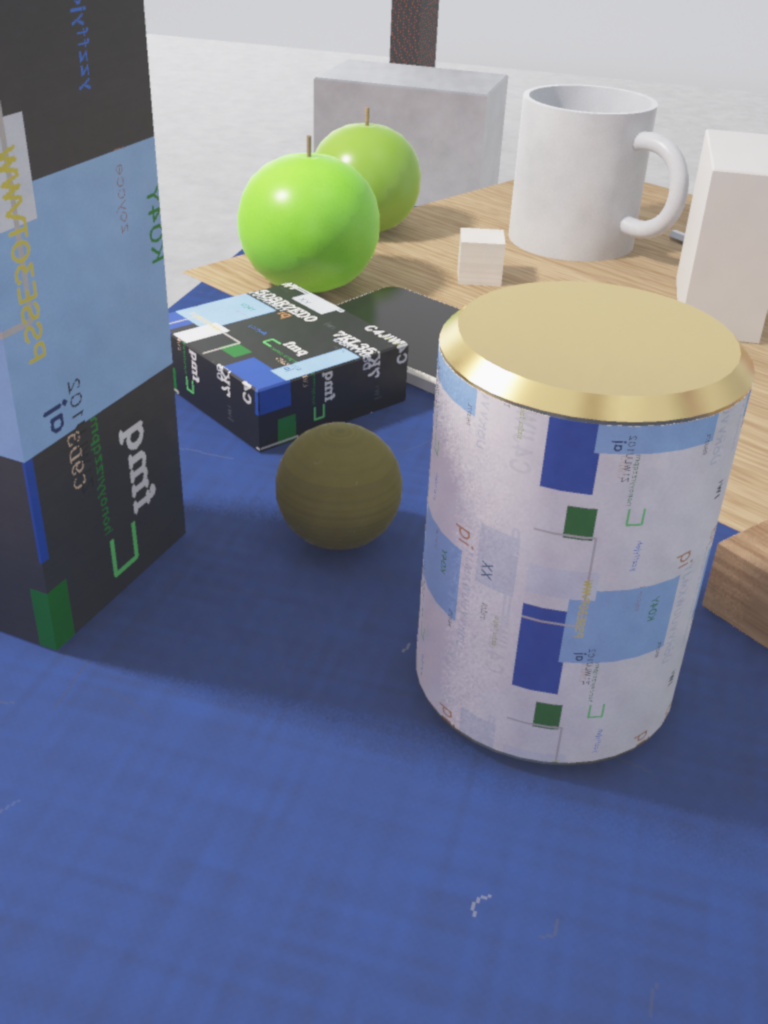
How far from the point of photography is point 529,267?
23.55 inches

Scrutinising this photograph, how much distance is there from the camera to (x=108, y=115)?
27.1 centimetres

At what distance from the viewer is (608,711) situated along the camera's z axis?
26.7cm

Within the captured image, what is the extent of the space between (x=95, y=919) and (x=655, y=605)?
14.8 centimetres

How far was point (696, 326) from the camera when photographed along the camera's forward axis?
25.4cm

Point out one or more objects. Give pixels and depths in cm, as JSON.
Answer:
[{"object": "mug", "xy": [589, 172], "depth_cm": 58.2}, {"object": "box", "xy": [283, 364], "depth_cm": 41.7}]

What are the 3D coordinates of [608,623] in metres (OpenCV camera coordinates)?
(0.053, 0.027, 0.250)

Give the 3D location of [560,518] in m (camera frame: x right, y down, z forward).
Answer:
(0.039, 0.001, 0.235)

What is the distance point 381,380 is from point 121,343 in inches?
6.15

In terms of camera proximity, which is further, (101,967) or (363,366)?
(363,366)

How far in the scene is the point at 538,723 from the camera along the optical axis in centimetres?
26.8

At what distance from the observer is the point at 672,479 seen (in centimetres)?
23.0

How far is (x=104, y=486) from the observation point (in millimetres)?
311

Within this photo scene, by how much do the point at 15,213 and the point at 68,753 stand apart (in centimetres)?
13.8

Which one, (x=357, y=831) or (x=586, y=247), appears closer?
(x=357, y=831)

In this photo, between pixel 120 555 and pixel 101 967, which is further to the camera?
pixel 120 555

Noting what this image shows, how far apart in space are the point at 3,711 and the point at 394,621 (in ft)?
0.384

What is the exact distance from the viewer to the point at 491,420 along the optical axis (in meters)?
0.232
